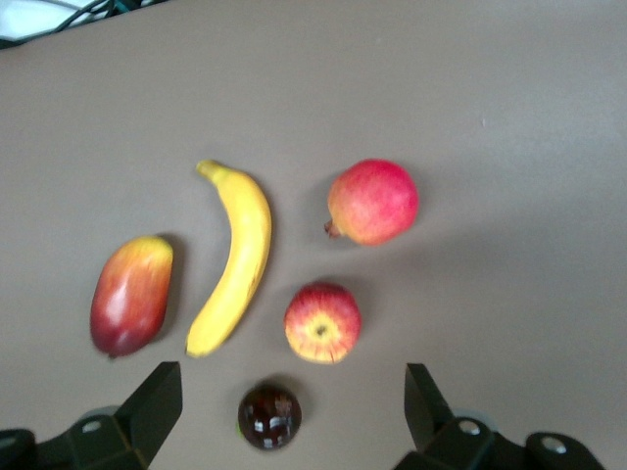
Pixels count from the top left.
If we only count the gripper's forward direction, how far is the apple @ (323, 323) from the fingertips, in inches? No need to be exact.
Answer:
6 inches ahead.
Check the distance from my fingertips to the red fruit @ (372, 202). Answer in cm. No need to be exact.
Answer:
Close to 18 centimeters.
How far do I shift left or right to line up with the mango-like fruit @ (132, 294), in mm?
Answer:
155 millimeters left, roughly.
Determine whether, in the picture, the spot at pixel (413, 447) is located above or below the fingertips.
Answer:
In the picture, the spot at pixel (413, 447) is below the fingertips.
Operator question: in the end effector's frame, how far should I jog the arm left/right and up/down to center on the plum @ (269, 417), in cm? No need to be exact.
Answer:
It's 3 centimeters left and 11 centimeters down in the gripper's frame.
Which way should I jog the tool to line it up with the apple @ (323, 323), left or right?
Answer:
For the apple @ (323, 323), it's right.
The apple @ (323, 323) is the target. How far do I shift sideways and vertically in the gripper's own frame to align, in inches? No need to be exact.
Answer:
Go 1 inch right and 1 inch down.
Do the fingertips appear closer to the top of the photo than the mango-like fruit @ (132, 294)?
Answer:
No.
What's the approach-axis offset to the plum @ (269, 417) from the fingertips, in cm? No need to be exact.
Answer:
Roughly 17 centimeters.
